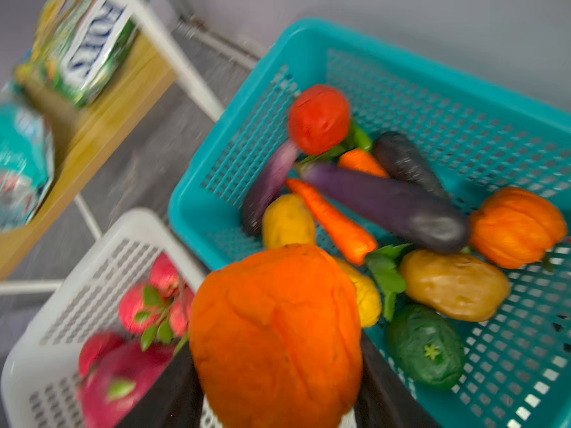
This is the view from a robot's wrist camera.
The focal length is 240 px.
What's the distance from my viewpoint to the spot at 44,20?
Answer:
23 cm.
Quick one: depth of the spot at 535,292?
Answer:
22 cm.
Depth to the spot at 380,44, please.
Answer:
23 cm.
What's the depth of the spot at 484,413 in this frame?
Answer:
20 cm.
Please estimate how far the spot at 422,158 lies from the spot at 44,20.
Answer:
42 cm.
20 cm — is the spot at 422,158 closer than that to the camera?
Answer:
No.
